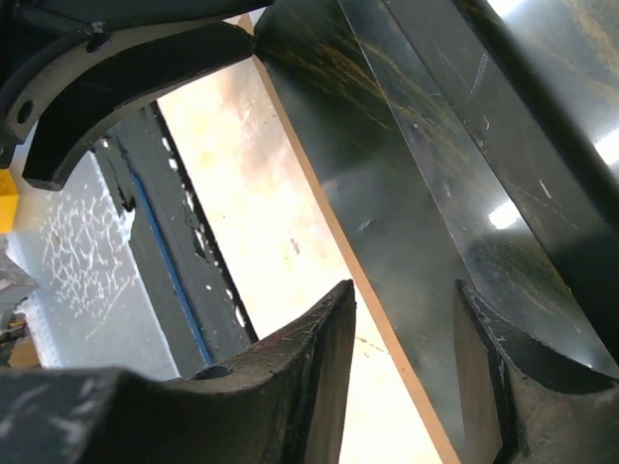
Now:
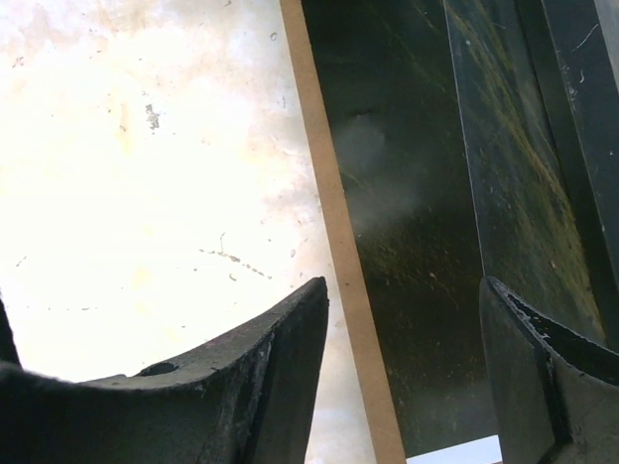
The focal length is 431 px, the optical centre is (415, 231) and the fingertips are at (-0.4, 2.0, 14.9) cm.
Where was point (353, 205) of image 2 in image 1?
[385, 303]
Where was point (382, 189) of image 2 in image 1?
[400, 286]
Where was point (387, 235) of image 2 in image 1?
[415, 324]
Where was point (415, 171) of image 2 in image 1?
[418, 263]
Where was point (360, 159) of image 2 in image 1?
[377, 265]
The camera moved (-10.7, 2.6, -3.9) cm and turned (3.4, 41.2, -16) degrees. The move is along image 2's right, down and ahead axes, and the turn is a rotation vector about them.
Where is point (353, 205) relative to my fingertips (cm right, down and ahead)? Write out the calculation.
Match in image 1: (385, 303)
Lens distortion: small
Without the rotation = (385, 303) rotated by (-3.4, -41.2, 16) degrees = (-56, 294)
Disparity in x = -56 - 353 = -409 px
Pixels from centre = -56 - 415 = -471 px
Depth = (focal length × move right - pixels from centre × move ahead) / disparity = (431 × (-10.7) - (-471) × (-3.9)) / (-409) = (-4611.7 - 1836.9) / (-409) = -6448.6 / (-409) = 15.8 cm
Right of the camera = (x - centre x) × depth / focal length = (353 - 415) × 15.8 / 431 = -2.3 cm
Down from the camera = (y - centre y) × depth / focal length = (205 - 231) × 15.8 / 431 = -1.0 cm
Offset = (right, down, depth) - fingertips = (-2.3, -1.0, 15.8) - (-0.4, 2.0, 14.9) = (-1.9, -3.0, 0.9) cm
Between the fingers? no
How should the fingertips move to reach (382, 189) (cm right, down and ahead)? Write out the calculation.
Match in image 1: (400, 286)
Lens distortion: small
Without the rotation = (400, 286) rotated by (-3.4, -41.2, 16) degrees = (-16, 274)
Disparity in x = -16 - 382 = -398 px
Pixels from centre = -16 - 415 = -431 px
Depth = (focal length × move right - pixels from centre × move ahead) / disparity = (431 × (-10.7) - (-431) × (-3.9)) / (-398) = (-4611.7 - 1680.9) / (-398) = -6292.6 / (-398) = 15.8 cm
Right of the camera = (x - centre x) × depth / focal length = (382 - 415) × 15.8 / 431 = -1.2 cm
Down from the camera = (y - centre y) × depth / focal length = (189 - 231) × 15.8 / 431 = -1.5 cm
Offset = (right, down, depth) - fingertips = (-1.2, -1.5, 15.8) - (-0.4, 2.0, 14.9) = (-0.8, -3.5, 0.9) cm
Between the fingers? no
